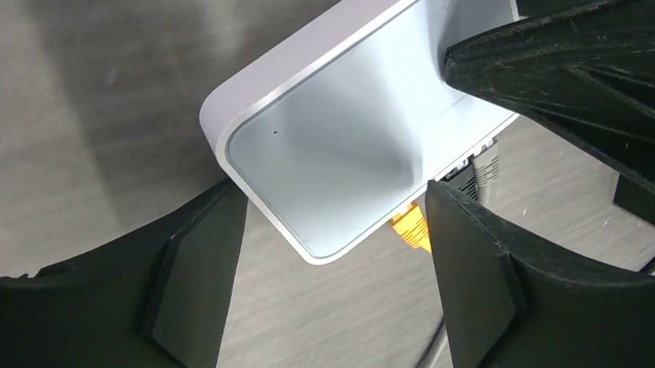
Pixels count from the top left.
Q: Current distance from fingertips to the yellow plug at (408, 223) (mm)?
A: 42 mm
